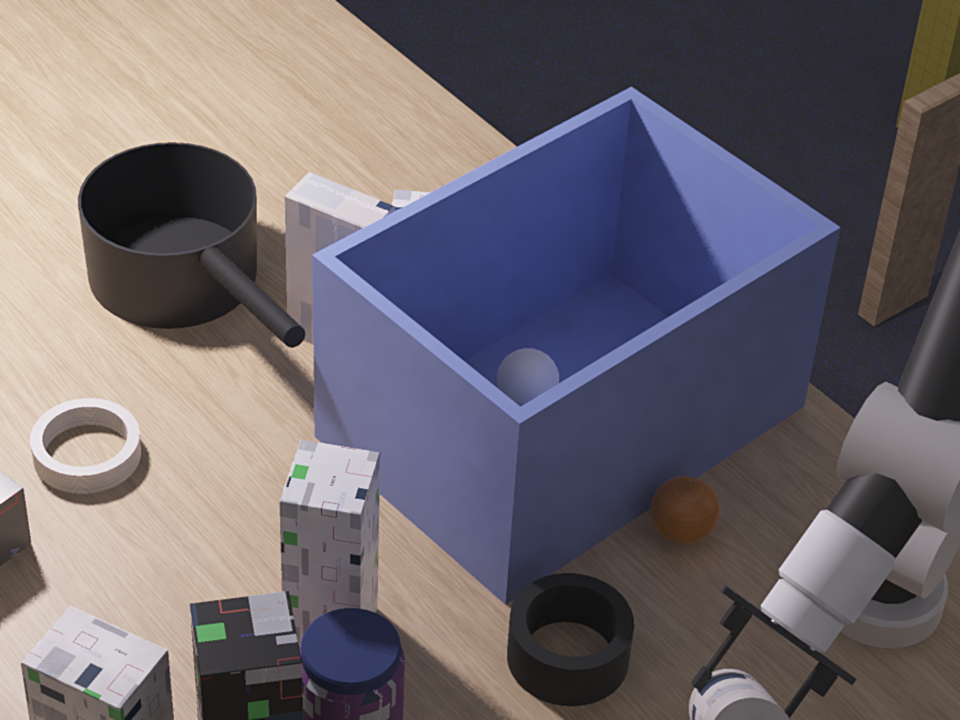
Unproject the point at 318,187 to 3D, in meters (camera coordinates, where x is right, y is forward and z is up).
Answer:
(-0.147, 2.040, 0.157)

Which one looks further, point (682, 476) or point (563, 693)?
point (682, 476)

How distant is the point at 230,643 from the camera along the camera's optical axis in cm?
159.2

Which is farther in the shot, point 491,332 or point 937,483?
point 491,332

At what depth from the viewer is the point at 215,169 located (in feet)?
7.24

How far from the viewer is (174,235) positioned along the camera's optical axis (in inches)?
88.13

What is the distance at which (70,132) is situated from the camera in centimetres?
235.7

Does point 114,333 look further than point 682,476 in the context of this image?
Yes

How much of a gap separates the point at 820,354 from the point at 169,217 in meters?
1.42

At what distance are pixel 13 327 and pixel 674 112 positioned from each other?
6.242ft

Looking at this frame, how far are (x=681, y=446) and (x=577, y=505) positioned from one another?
0.13 m

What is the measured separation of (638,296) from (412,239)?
1.071 ft

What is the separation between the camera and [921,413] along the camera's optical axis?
1.63 metres

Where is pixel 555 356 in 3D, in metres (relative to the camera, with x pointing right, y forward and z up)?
(0.072, 2.136, 0.003)

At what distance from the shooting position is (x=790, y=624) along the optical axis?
5.339 ft

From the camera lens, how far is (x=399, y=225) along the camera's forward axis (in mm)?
1937

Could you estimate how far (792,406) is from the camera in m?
2.09

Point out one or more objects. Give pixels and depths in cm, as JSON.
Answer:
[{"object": "ball", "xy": [526, 375], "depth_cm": 200.3}, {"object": "box", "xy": [330, 531], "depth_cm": 174.3}]
